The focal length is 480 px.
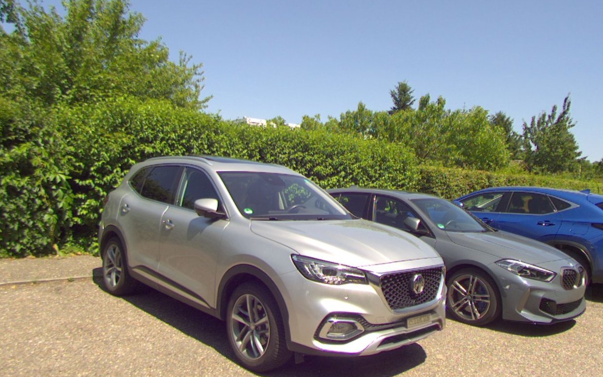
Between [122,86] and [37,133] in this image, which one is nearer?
[37,133]

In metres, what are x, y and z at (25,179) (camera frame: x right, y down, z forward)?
(-3.96, -0.13, 6.85)

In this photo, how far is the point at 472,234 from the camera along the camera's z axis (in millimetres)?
5894

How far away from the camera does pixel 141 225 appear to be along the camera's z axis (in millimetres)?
5254

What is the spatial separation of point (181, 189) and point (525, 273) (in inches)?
152

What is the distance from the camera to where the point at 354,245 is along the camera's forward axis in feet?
11.9

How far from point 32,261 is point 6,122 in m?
2.03

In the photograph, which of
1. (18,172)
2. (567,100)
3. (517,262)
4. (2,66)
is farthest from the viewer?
(567,100)

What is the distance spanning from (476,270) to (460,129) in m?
11.7

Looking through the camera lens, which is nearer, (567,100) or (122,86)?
(122,86)

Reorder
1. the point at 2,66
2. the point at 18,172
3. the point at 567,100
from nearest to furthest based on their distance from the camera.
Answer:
the point at 18,172 < the point at 2,66 < the point at 567,100

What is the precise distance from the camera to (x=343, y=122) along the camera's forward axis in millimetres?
19129

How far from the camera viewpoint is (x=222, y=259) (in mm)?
4095

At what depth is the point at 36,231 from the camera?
733 cm

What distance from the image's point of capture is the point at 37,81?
328 inches

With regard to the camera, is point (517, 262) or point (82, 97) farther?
point (82, 97)

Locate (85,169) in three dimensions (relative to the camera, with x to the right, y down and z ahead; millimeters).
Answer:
(-3562, -304, 7904)

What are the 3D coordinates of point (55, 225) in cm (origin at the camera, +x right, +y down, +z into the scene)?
(-386, 56, 747)

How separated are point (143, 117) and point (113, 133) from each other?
55cm

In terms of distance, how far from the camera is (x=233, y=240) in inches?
158

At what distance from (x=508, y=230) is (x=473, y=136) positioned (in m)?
10.5

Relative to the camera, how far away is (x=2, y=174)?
23.1 ft

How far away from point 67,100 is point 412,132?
39.3 feet
